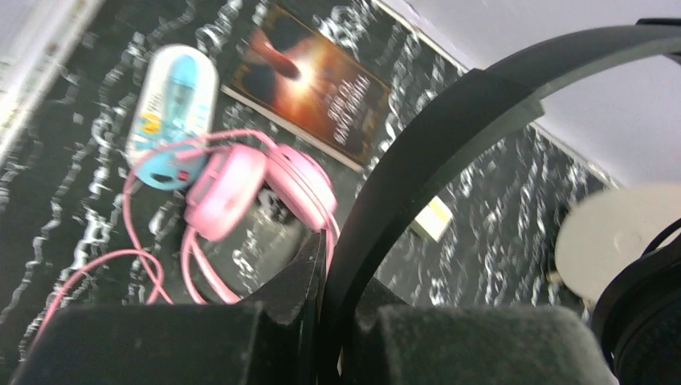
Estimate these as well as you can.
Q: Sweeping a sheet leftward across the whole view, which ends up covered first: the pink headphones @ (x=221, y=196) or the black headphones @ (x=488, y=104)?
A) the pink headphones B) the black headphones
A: B)
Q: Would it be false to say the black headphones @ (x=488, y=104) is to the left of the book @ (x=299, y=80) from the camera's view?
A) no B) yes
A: B)
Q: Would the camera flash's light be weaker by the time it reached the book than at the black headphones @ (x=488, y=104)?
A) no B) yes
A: B)
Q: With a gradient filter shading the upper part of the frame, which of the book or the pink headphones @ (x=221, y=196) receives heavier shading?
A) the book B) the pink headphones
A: A)
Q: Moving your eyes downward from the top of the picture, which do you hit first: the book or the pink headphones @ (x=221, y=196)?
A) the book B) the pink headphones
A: A)
